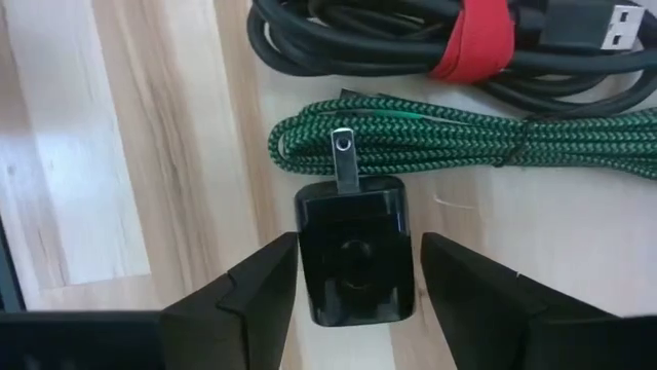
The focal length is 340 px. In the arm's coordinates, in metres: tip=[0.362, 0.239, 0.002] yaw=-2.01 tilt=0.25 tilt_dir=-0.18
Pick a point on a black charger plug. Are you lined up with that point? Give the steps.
Black charger plug: pixel (354, 247)
Going straight down, the gripper lands at: (362, 244)
Gap right in the picture: about -0.003 m
Gap up in the picture: about 0.004 m
Picture right, in the arm's axes = (cos(yaw), sin(yaw)) = (cos(-2.01), sin(-2.01)) = (-0.425, -0.905)
Picture up, in the arm's axes = (-sin(yaw), cos(yaw)) = (0.905, -0.425)
Move = gap right * picture right + gap up * picture up = -0.003 * (-0.425, -0.905) + 0.004 * (0.905, -0.425) = (0.005, 0.001) m
New position = tip + move = (0.362, 0.239) + (0.005, 0.001) = (0.367, 0.240) m
Distance to move = sqrt(0.005^2 + 0.001^2) = 0.005 m
Lined up (within 0.02 m)? 0.005 < 0.02, so yes
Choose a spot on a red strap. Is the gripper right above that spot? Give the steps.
Red strap: pixel (472, 32)
Going straight down, the gripper lands at: (362, 244)
Gap right in the picture: about 0.028 m
Gap up in the picture: about 0.062 m
Picture right, in the arm's axes = (cos(yaw), sin(yaw)) = (cos(-2.01), sin(-2.01)) = (-0.425, -0.905)
Picture up, in the arm's axes = (-sin(yaw), cos(yaw)) = (0.905, -0.425)
Move = gap right * picture right + gap up * picture up = 0.028 * (-0.425, -0.905) + 0.062 * (0.905, -0.425) = (0.044, -0.052) m
New position = tip + move = (0.362, 0.239) + (0.044, -0.052) = (0.406, 0.187) m
Distance to move = sqrt(0.044^2 + (-0.052)^2) = 0.068 m
Lined up (within 0.02 m)? 0.068 >= 0.02, so no
